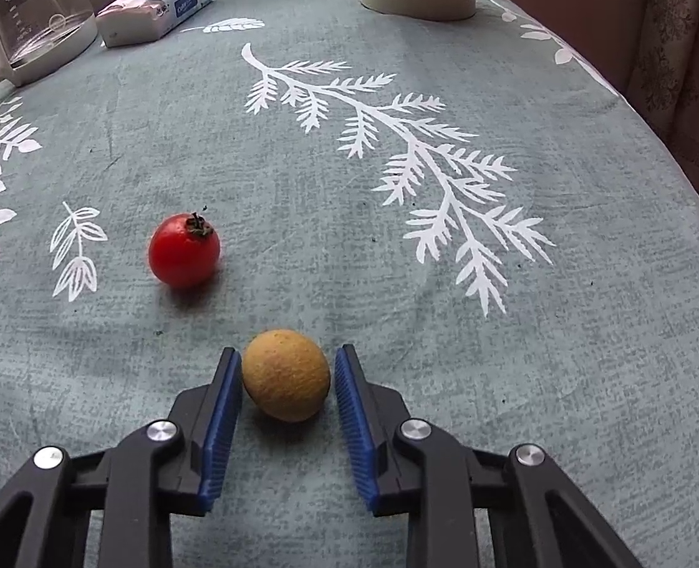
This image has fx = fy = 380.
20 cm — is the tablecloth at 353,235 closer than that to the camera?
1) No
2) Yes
2) Yes
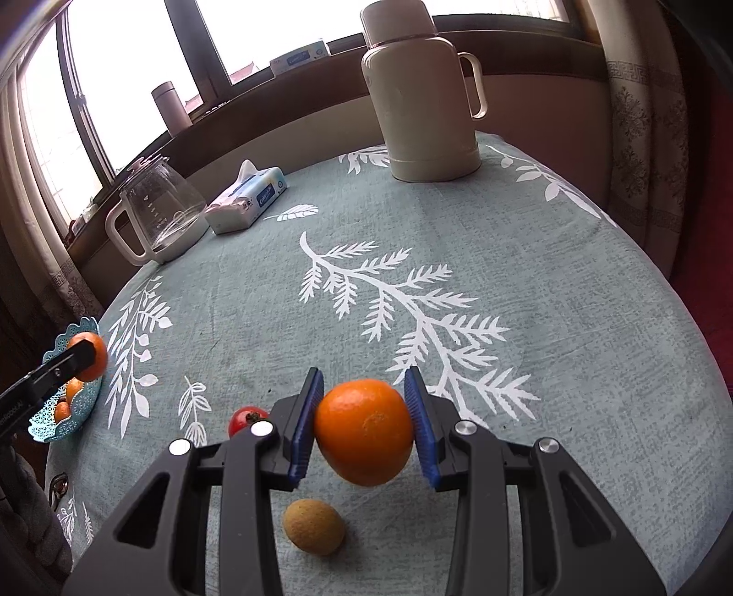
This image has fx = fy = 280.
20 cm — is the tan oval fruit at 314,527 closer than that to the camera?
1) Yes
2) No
1) Yes
